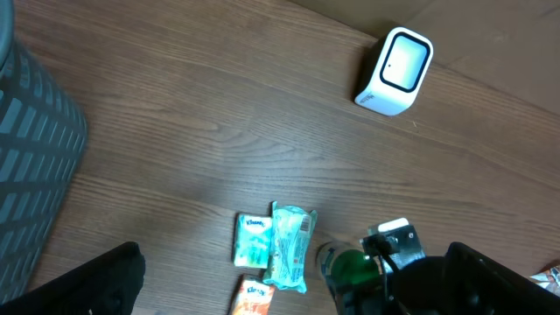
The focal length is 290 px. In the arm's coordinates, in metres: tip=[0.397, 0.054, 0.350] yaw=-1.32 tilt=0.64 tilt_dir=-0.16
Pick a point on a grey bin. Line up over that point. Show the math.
Grey bin: pixel (44, 127)
Going straight down, the gripper lands at: (213, 206)
Offset right in the picture ~ -0.167 m
Offset up in the picture ~ 0.080 m
Picture right, in the arm's axes = (cos(yaw), sin(yaw)) = (cos(-1.32), sin(-1.32)) = (0.248, -0.969)
Picture up, in the arm's axes = (-sin(yaw), cos(yaw)) = (0.969, 0.248)
Move = offset right * picture right + offset up * picture up = -0.167 * (0.248, -0.969) + 0.080 * (0.969, 0.248) = (0.036, 0.182) m
Goal = tip + move = (0.397, 0.054) + (0.036, 0.182) = (0.433, 0.236) m
Length of the move = sqrt(0.036**2 + 0.182**2) = 0.186 m
Lined up already (within 0.02 m)? 0.186 >= 0.02, so no
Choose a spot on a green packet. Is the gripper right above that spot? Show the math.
Green packet: pixel (254, 233)
Going straight down, the gripper lands at: (213, 206)
Offset right in the picture ~ 0.058 m
Offset up in the picture ~ -0.037 m
Picture right, in the arm's axes = (cos(yaw), sin(yaw)) = (cos(-1.32), sin(-1.32)) = (0.248, -0.969)
Picture up, in the arm's axes = (-sin(yaw), cos(yaw)) = (0.969, 0.248)
Move = offset right * picture right + offset up * picture up = 0.058 * (0.248, -0.969) + (-0.037) * (0.969, 0.248) = (-0.021, -0.065) m
Goal = tip + move = (0.397, 0.054) + (-0.021, -0.065) = (0.376, -0.011) m
Length of the move = sqrt((-0.021)**2 + (-0.065)**2) = 0.068 m
Lined up (within 0.02 m)? 0.068 >= 0.02, so no
